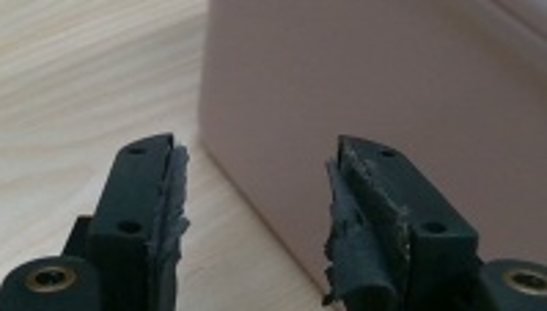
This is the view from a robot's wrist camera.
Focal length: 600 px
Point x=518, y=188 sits 13.1 cm from the camera.
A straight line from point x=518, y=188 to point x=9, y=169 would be 17.7 cm long.
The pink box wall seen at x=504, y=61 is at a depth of 11.9 cm.
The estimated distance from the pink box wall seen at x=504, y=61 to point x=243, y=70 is 9.3 cm.
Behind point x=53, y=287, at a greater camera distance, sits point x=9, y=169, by 15.4 cm.
